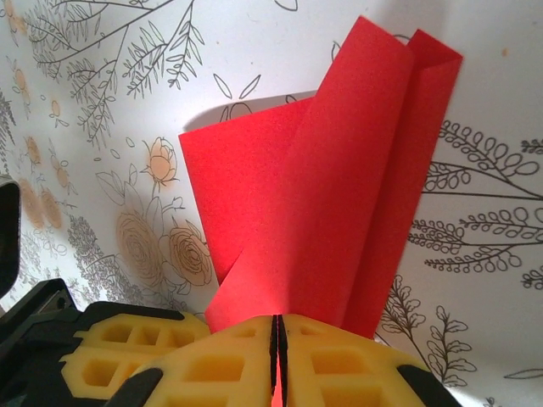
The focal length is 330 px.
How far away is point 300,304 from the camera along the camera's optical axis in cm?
8.4

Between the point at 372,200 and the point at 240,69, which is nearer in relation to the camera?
the point at 372,200

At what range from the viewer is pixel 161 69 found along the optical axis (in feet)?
0.374

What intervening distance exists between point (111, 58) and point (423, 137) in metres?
0.122

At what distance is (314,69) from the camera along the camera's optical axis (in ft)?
0.263

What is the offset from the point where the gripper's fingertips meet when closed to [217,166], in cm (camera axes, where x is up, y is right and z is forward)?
(4.7, -1.9, 1.2)

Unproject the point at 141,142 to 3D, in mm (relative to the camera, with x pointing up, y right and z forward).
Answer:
(25, -54, 134)

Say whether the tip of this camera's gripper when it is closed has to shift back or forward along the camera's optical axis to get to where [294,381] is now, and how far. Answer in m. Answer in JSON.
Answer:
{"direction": "back", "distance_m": 0.034}

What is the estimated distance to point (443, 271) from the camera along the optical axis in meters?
0.075

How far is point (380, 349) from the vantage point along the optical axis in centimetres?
6.9

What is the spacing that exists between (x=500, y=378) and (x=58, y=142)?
0.712 feet

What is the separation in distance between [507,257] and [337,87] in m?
0.049

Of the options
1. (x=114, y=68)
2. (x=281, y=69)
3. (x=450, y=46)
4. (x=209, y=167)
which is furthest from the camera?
(x=114, y=68)

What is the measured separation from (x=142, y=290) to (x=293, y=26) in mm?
148

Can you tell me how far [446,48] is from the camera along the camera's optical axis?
62mm

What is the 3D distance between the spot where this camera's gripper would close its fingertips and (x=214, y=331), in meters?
0.034

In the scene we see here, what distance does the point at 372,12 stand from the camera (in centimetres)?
6.9

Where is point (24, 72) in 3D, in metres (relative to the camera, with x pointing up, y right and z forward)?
(0.074, -0.142, 0.186)

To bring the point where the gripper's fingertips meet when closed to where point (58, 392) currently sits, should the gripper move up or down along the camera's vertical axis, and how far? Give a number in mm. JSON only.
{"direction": "down", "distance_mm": 22}

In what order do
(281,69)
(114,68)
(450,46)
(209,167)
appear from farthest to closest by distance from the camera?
1. (114,68)
2. (209,167)
3. (281,69)
4. (450,46)

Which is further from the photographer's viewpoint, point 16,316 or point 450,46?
point 16,316

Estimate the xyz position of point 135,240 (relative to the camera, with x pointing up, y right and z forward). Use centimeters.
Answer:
(-1.8, -6.8, 16.1)

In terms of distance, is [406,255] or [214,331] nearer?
[406,255]

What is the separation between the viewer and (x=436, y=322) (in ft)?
0.261

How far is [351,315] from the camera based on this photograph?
8.6 centimetres

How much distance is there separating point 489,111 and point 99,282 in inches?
8.66

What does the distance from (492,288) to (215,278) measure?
93 mm
